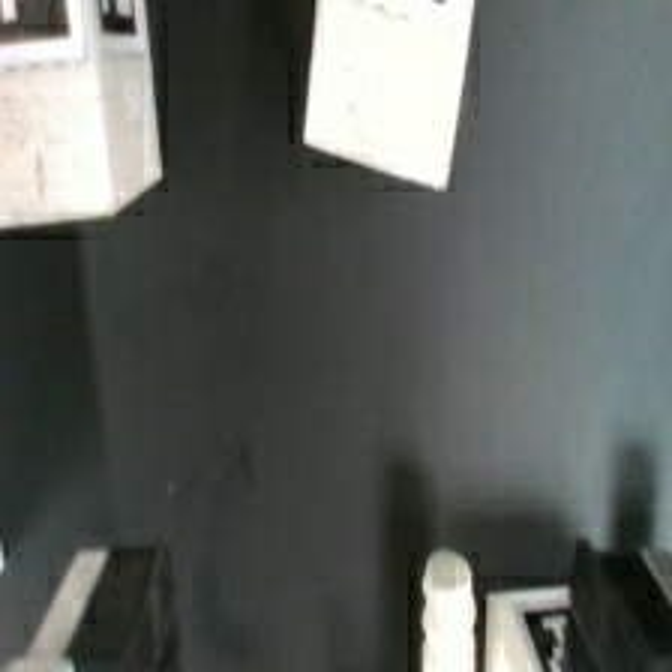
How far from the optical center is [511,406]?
14.1 cm

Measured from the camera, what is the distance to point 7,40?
0.302 feet

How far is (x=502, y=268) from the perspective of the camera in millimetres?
134

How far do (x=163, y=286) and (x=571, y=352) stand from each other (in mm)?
117

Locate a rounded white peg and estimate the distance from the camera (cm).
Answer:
(445, 595), 13.6 cm

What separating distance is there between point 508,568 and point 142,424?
0.376 feet

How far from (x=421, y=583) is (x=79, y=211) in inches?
4.41

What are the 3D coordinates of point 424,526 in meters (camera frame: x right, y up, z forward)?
(0.026, -0.034, 0.147)

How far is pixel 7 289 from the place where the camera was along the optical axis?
5.16 inches

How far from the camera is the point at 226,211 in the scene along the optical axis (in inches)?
5.08

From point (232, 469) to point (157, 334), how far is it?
3.1cm

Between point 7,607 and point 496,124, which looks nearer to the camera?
point 496,124

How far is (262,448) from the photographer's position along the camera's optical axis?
14.1 cm

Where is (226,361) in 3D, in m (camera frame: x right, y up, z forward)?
(-0.033, -0.005, 0.136)

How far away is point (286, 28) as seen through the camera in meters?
0.121

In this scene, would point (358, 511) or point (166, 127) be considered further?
point (358, 511)

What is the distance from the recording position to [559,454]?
144mm
